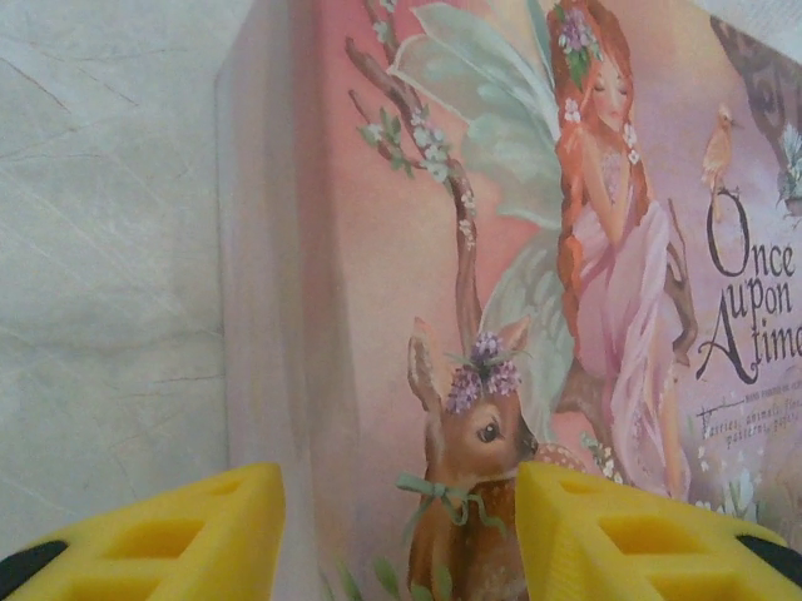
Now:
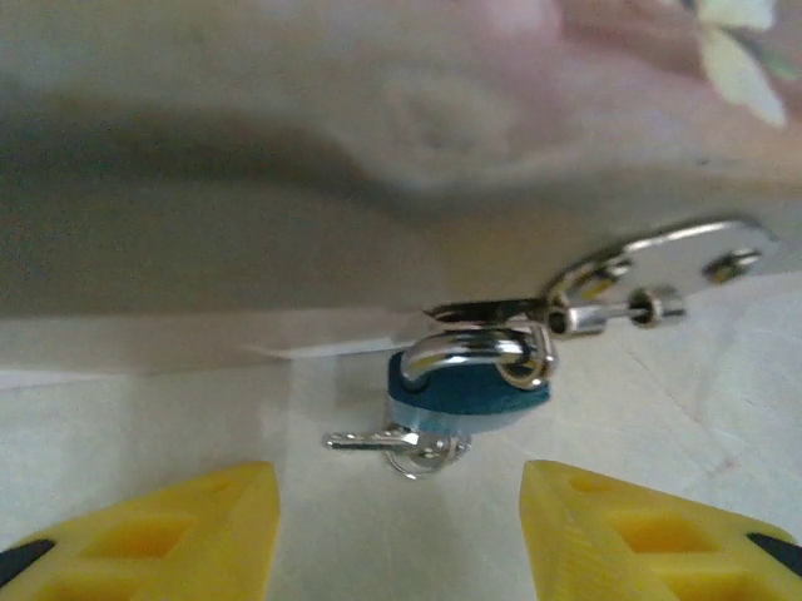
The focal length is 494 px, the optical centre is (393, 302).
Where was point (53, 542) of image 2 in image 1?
on the gripper
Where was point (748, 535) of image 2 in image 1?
on the gripper
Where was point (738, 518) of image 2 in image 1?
on the gripper
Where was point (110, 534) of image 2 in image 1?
on the gripper
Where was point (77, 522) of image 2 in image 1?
on the gripper
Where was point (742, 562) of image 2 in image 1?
on the gripper
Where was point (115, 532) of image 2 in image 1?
on the gripper
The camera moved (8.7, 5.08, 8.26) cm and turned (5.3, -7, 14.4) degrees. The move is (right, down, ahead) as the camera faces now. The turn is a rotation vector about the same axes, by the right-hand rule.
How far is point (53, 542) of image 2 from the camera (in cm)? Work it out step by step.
Same point in image 1: it moves with the camera, so can't triangulate
Estimated depth ~ 6.3 cm
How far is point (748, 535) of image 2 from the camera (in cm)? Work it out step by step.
Same point in image 1: it moves with the camera, so can't triangulate
Estimated depth ~ 6.2 cm
